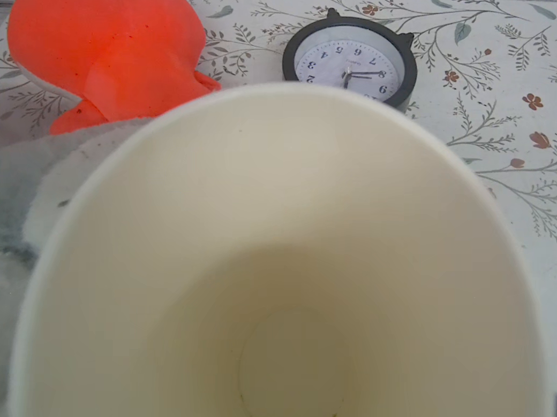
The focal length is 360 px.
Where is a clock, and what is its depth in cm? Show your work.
Position in the image: (347, 53)
Opposite edges: (291, 39), (416, 72)
Size in the image = √((416 − 291)² + (72 − 39)²) = 129 px
Actual size ≈ 9.9 cm
Distance = focal length × actual size / size in the image = 360 × 9.9 / 129 = 27.6 cm
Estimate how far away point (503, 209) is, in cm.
25.0
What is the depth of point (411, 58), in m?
0.271
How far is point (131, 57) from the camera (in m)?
0.223
